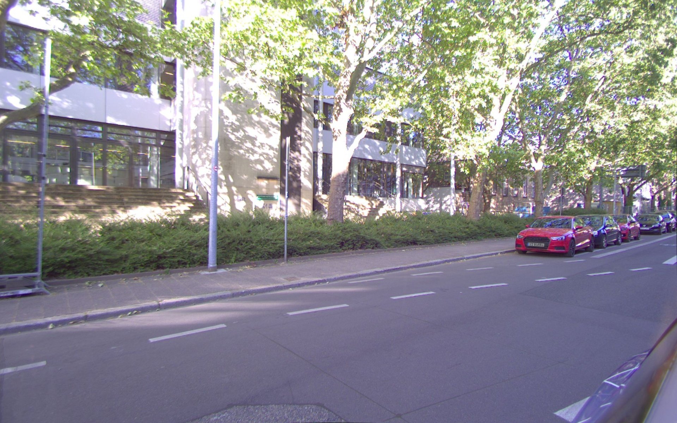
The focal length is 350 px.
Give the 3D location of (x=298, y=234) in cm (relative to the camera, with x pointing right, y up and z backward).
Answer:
(-103, -76, -1007)

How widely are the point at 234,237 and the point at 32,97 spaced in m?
4.93

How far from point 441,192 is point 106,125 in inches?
1419

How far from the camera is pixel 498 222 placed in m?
17.7

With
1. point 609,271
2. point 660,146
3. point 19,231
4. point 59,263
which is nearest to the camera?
point 59,263

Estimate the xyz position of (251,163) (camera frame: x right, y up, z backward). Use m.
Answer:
(-4.14, 2.13, -17.50)

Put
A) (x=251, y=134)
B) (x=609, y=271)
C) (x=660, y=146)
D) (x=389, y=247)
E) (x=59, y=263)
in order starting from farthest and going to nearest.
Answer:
(x=660, y=146) → (x=251, y=134) → (x=389, y=247) → (x=609, y=271) → (x=59, y=263)

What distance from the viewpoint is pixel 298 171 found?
19.3 m

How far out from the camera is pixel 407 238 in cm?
1288

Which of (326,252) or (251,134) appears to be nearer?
(326,252)

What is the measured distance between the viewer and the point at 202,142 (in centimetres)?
1650

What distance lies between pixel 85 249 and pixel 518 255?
12.6 metres

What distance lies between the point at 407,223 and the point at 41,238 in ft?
37.7

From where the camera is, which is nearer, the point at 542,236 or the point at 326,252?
the point at 326,252

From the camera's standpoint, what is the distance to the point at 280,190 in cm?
1863

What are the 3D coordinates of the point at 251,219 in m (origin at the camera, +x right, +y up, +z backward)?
(-2.38, -0.35, -10.16)

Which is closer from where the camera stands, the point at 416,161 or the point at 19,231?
the point at 19,231

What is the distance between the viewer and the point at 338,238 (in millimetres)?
10707

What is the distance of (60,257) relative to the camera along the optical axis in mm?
6418

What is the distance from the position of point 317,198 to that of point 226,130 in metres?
6.70

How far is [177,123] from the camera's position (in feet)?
53.2

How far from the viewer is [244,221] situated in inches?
373

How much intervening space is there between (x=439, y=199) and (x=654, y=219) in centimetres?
2150
